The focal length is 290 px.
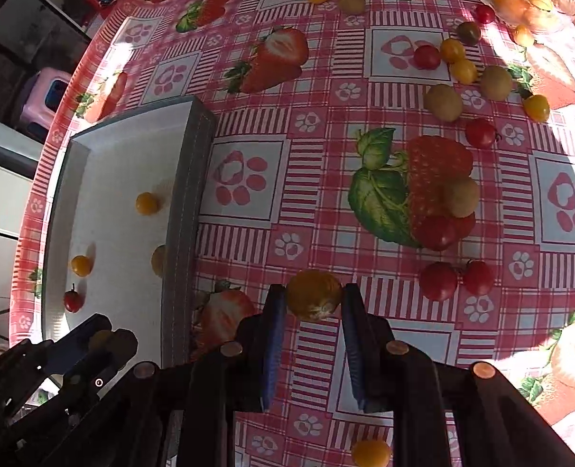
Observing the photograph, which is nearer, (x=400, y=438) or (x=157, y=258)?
(x=400, y=438)

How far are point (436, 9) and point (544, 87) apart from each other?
0.128m

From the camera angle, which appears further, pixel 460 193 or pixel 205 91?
pixel 205 91

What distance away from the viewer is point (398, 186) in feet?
0.583

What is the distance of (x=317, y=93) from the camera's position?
0.694 feet

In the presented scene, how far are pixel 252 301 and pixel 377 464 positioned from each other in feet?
0.453

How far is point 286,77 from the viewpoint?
0.224 m

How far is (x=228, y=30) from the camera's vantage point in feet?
0.874

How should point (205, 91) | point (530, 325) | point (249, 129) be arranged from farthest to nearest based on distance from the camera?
point (205, 91) → point (249, 129) → point (530, 325)

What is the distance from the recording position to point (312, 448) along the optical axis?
0.163m

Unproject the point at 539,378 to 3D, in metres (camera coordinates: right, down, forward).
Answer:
(0.163, 0.100, 0.120)

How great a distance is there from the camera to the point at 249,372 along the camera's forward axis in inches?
2.89

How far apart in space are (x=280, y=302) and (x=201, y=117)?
6.86 inches

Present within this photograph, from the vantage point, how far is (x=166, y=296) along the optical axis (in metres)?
0.183

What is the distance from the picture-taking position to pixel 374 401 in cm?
6.5

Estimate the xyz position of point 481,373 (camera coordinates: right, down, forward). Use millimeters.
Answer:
(51, 39, 59)

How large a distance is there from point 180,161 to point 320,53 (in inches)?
5.92

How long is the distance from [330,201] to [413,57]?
0.141 m

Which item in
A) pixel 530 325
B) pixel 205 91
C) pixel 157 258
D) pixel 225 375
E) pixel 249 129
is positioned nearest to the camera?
pixel 225 375

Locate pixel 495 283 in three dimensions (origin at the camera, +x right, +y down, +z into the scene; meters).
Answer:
(0.128, 0.033, 0.146)

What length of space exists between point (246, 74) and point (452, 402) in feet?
0.905

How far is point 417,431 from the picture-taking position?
4.6 centimetres

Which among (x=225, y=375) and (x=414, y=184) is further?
(x=414, y=184)
